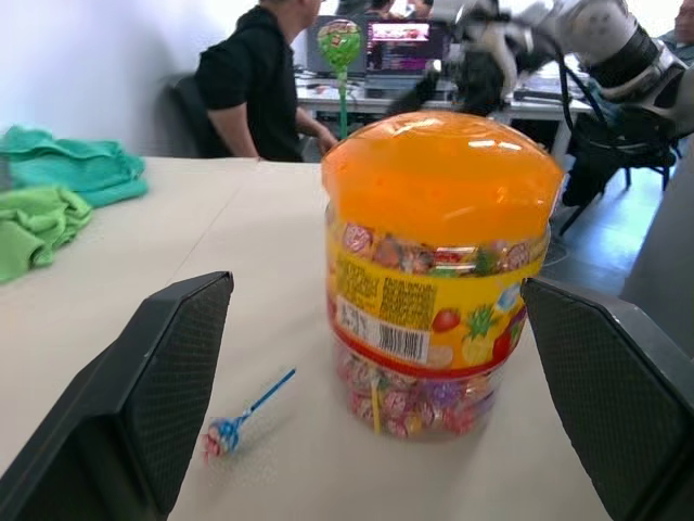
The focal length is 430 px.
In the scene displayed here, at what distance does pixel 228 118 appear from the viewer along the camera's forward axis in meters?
1.026

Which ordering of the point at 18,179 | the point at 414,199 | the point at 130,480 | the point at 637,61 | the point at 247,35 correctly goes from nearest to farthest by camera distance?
1. the point at 130,480
2. the point at 414,199
3. the point at 637,61
4. the point at 18,179
5. the point at 247,35

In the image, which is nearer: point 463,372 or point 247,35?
point 463,372

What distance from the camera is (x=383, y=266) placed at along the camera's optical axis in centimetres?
22.3

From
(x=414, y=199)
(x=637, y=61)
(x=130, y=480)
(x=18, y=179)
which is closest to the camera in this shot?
(x=130, y=480)

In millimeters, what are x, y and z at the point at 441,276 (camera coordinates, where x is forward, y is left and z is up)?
(214, -48, -7)

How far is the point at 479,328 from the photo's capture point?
23.4cm

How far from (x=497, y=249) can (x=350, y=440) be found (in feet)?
0.592

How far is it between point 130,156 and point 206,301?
750 mm

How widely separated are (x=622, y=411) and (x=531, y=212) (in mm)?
153

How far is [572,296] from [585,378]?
1.5cm

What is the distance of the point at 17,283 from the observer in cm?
49.6

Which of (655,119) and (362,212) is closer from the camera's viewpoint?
(362,212)

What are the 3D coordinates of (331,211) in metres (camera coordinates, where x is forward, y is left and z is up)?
(0.244, 0.008, 0.029)

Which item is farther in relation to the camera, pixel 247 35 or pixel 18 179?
pixel 247 35

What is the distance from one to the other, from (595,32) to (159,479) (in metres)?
0.471

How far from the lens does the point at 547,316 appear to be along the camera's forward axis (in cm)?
9.2

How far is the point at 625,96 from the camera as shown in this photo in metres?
0.418

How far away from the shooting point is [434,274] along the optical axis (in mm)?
214

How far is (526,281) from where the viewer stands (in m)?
0.103

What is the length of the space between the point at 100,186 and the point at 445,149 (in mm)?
656

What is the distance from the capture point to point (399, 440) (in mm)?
307

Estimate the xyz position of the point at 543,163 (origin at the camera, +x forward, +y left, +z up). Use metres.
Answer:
(0.213, -0.100, 0.049)
